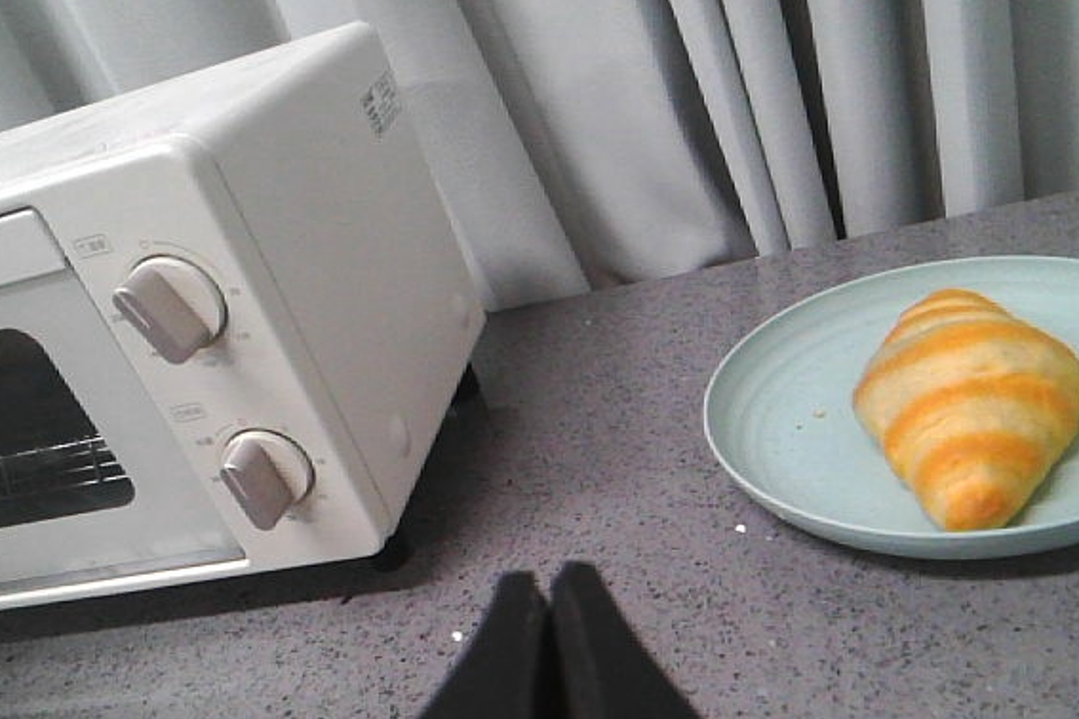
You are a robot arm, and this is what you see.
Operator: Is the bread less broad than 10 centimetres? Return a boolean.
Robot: True
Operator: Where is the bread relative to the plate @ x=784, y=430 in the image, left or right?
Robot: Right.
